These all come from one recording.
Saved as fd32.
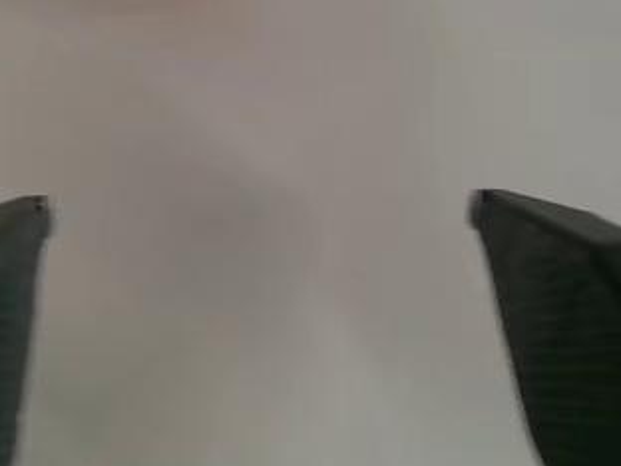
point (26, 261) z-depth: 89 millimeters
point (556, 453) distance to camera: 83 millimeters
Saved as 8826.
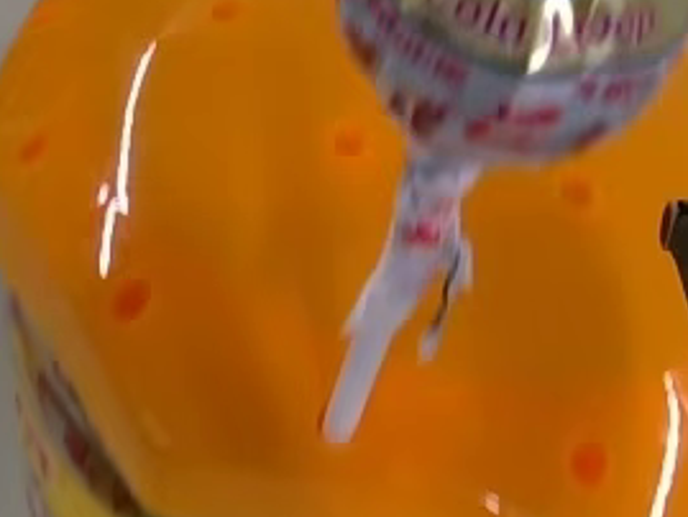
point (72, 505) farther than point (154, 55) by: 27 millimeters
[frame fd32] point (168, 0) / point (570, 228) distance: 99 millimeters
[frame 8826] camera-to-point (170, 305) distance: 120 millimeters
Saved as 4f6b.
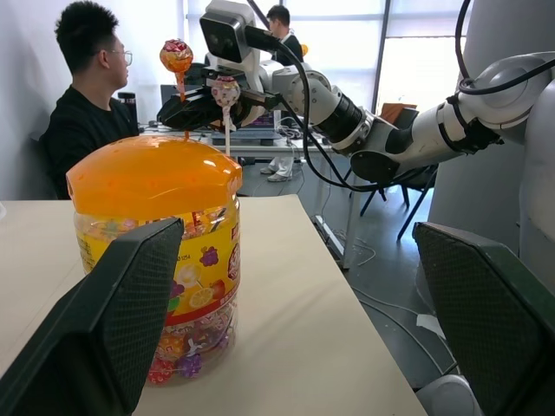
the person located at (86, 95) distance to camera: 1037 millimeters
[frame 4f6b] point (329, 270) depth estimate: 464 millimeters
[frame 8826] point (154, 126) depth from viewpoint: 129 millimeters
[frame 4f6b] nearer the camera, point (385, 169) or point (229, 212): point (229, 212)
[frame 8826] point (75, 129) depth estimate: 131 millimeters
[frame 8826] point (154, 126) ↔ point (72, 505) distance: 67 millimeters
